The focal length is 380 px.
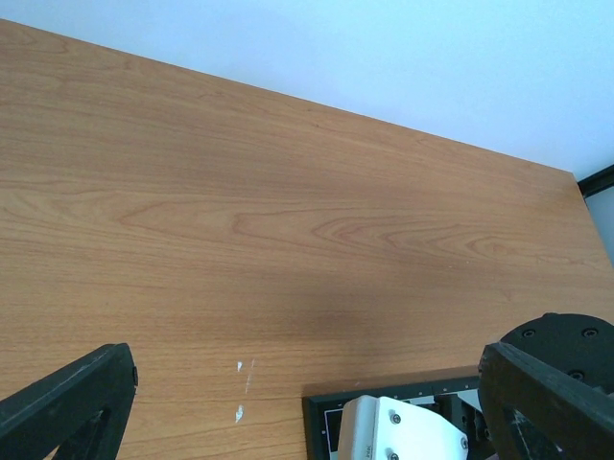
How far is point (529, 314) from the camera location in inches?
20.48

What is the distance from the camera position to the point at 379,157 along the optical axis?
523mm

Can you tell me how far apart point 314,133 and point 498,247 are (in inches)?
12.55

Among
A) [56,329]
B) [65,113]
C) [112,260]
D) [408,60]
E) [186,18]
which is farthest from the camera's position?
[408,60]

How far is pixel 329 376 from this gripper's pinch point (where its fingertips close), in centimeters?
29.0

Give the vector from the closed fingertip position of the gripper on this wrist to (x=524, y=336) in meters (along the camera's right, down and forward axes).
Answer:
(0.111, 0.019, 0.093)

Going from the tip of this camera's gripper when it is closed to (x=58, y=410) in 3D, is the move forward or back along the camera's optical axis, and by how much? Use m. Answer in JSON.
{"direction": "back", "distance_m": 0.028}

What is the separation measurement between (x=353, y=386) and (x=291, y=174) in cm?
24.2

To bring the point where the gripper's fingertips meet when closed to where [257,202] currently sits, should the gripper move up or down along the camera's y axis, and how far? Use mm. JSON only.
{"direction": "up", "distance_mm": 66}

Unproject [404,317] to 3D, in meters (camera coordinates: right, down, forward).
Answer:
(0.116, 0.099, 0.430)

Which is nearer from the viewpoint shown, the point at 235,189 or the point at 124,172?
the point at 124,172

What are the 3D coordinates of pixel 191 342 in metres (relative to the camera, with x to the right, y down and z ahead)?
(-0.097, 0.096, 0.324)

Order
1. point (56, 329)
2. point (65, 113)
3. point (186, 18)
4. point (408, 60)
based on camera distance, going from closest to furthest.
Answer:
1. point (56, 329)
2. point (65, 113)
3. point (186, 18)
4. point (408, 60)

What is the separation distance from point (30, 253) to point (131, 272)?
7.8 centimetres

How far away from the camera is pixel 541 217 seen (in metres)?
0.634

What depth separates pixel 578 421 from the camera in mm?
61

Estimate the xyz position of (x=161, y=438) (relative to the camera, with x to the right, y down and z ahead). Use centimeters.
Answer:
(-11.0, 16.0, 28.7)

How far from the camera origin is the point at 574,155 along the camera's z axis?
699 millimetres

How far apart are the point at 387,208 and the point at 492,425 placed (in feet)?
1.356

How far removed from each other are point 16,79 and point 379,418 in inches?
16.88

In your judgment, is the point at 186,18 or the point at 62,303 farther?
the point at 186,18

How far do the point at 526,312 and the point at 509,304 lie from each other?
31mm

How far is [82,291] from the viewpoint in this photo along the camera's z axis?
0.305 m

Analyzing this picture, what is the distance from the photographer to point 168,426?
29.2 centimetres

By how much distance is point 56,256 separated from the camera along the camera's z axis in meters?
0.308

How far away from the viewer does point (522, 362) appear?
0.078 metres

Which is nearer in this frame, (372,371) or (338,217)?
(372,371)
